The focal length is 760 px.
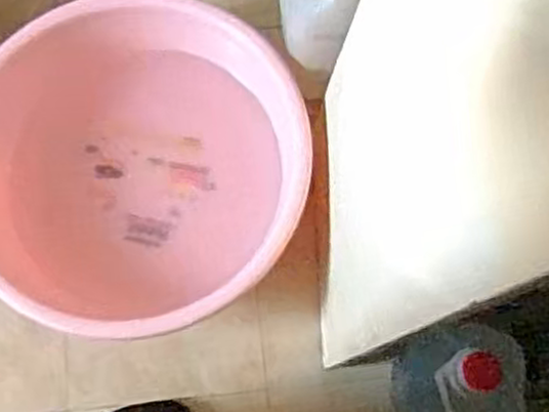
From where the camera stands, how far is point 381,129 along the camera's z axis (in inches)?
36.20

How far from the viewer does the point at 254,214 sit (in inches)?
46.00

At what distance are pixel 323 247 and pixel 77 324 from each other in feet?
1.250

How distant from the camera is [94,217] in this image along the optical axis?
1.190 meters

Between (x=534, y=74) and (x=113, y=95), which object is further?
(x=113, y=95)

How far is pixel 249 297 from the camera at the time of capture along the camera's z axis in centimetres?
117.3

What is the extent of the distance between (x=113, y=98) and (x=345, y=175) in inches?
17.11

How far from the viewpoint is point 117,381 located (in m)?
1.148

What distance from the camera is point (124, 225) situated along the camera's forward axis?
118.7 centimetres

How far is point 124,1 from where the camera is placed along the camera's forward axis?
1142 millimetres

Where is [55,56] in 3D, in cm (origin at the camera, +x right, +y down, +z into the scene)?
(-33.3, -22.7, 118.5)

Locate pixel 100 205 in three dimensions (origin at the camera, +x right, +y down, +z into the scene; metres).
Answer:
(-0.270, 0.000, 1.197)

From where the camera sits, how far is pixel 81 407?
1.134 meters

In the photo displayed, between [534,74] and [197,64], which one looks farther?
[197,64]

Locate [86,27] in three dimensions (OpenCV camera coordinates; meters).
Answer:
(-0.281, -0.268, 1.165)

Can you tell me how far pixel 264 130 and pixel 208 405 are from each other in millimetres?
425

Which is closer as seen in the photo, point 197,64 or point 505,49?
point 505,49

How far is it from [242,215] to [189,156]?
127 millimetres

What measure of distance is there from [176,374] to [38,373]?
0.213m

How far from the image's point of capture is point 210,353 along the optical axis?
1.151 metres

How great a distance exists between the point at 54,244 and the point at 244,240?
0.292 metres
